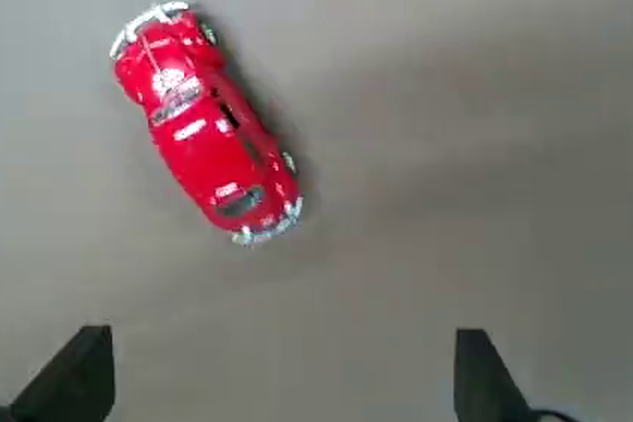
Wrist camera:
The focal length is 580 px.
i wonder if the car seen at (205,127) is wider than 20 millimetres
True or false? true
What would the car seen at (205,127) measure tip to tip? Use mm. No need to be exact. 117 millimetres
